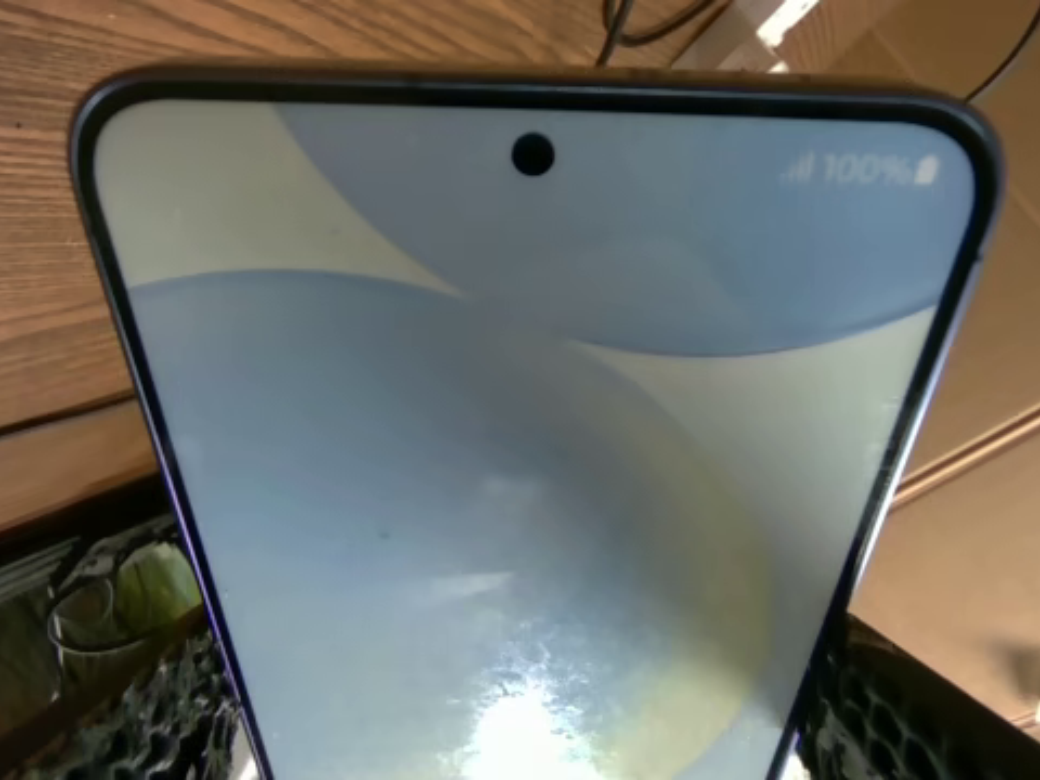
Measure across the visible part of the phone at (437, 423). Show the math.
Actual size: about 7.7 cm
Endpoints: (150, 423), (917, 423)
Apparent size = 917 - 150 = 767 px
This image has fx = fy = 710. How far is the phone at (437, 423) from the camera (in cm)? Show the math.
Distance = focal length * actual size / apparent size = 710 * 7.7 / 767 = 7.1 cm
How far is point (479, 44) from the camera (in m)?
0.286
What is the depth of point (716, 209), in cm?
6.0
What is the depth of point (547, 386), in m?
0.069
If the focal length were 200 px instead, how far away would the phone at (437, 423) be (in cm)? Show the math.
Distance = focal length * actual size / apparent size = 200 * 7.7 / 767 = 2.0 cm
